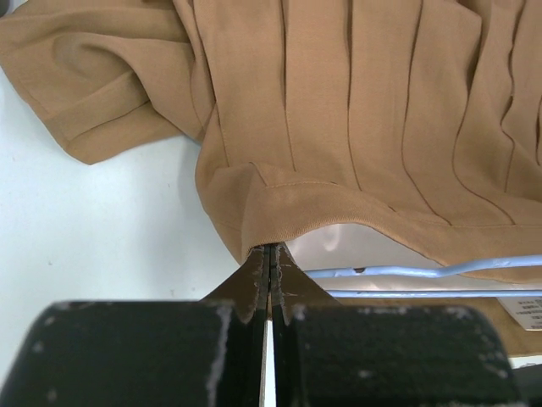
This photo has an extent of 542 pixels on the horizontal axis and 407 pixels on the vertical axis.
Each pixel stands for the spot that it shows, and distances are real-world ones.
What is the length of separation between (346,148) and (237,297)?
0.619 feet

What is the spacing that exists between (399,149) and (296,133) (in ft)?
0.28

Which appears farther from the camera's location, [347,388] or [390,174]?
[390,174]

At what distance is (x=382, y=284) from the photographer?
194 millimetres

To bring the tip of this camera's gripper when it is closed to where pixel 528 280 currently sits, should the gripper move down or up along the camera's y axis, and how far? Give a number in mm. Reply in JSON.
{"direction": "down", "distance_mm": 32}

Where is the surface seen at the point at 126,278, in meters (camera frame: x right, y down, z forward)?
(-0.104, 0.051, 0.233)

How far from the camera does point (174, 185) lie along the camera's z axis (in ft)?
0.81

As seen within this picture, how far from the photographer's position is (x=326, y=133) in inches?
9.58

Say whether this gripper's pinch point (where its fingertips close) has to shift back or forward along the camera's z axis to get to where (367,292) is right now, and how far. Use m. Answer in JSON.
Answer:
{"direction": "forward", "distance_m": 0.041}

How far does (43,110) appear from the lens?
0.20m

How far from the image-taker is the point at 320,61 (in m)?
0.24

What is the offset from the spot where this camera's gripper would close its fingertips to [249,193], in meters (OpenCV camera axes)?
(-0.011, -0.024, 0.025)

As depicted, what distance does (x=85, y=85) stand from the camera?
0.22 metres

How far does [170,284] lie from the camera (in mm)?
238

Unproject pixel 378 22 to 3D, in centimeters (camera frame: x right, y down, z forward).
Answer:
(7.9, -13.8, 24.6)

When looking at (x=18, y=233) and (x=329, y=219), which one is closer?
(x=329, y=219)

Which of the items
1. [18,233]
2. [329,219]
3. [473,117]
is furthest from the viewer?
[473,117]

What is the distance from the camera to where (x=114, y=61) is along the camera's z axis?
0.725 ft

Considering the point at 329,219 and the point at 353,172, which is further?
the point at 353,172

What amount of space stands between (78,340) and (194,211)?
22.0cm

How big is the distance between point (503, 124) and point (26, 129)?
1.221 feet

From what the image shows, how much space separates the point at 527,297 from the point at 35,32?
390 millimetres

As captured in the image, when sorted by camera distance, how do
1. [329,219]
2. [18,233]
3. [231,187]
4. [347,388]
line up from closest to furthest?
[347,388] < [329,219] < [231,187] < [18,233]

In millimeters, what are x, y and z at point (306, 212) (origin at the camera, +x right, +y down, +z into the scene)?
(14, 3, 145)

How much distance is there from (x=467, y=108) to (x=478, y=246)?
0.390 feet

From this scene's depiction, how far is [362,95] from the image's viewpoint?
0.810 ft

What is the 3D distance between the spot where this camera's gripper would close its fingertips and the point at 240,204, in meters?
0.05
